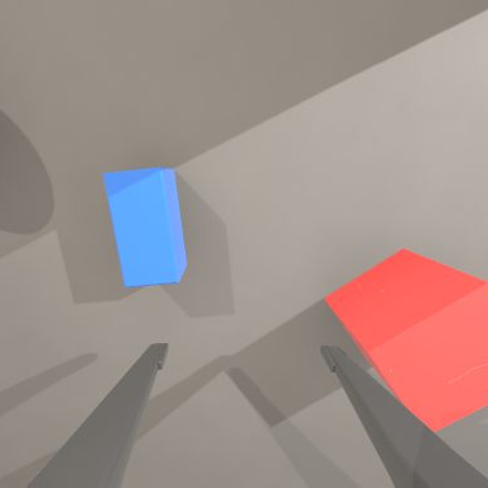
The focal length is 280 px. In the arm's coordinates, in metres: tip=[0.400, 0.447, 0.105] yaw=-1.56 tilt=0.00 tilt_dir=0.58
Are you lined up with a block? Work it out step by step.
Block: pixel (146, 225)
Where the gripper would land: (239, 309)
Gap right in the image ≈ -0.045 m
Gap up in the image ≈ 0.057 m
Image right, in the arm's axes = (cos(yaw), sin(yaw)) = (cos(-1.56), sin(-1.56)) = (0.011, -1.000)
Image up, in the arm's axes = (-sin(yaw), cos(yaw)) = (1.000, 0.011)
Move = gap right × image right + gap up × image up = -0.045 × (0.011, -1.000) + 0.057 × (1.000, 0.011) = (0.057, 0.046) m
Target = tip + move = (0.400, 0.447) + (0.057, 0.046) = (0.457, 0.493) m
Length of the move = √(0.057² + 0.046²) = 0.073 m
Lined up (within 0.02 m)? 0.073 ≥ 0.02, so no
